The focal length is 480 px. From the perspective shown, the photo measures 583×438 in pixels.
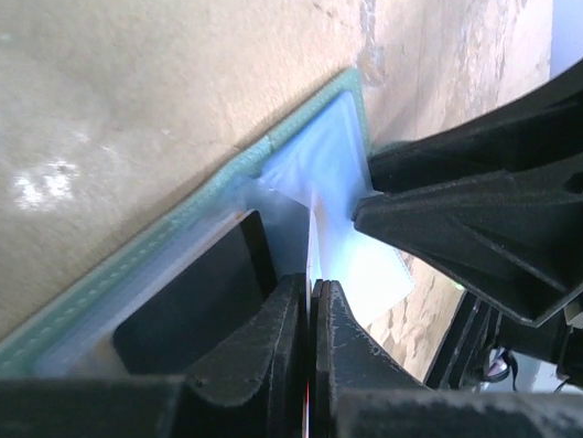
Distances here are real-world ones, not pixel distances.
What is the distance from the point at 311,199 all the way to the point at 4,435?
0.151 metres

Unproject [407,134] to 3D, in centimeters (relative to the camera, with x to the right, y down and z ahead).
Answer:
(6.1, -4.4, 24.3)

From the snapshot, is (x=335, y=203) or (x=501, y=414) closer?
(x=501, y=414)

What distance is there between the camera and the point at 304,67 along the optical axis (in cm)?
16.7

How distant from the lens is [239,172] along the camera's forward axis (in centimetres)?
15.1

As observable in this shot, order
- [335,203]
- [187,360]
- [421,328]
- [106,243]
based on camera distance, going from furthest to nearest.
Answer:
[421,328]
[335,203]
[187,360]
[106,243]

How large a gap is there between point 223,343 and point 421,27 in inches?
7.87

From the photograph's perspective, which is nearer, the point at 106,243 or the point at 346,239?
the point at 106,243

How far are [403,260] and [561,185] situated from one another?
0.138 meters

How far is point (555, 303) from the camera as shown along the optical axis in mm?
165

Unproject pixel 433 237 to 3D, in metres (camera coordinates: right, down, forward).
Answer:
(0.055, 0.007, 0.179)

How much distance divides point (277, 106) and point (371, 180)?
0.218 feet

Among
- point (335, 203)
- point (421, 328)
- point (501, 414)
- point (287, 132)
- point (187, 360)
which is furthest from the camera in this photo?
point (421, 328)

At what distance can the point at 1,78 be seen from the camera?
3.77 inches

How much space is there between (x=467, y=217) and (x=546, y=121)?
4.8 centimetres

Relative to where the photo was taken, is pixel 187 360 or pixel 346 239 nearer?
pixel 187 360

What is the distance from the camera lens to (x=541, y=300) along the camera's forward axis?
17.2 centimetres

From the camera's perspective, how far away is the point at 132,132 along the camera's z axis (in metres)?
0.120

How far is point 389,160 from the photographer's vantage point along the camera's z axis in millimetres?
199

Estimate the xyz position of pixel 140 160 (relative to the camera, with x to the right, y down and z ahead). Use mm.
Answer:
(-38, -15, 123)

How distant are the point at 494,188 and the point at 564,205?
2.4cm

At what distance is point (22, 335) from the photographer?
0.109 m

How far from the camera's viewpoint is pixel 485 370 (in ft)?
1.383
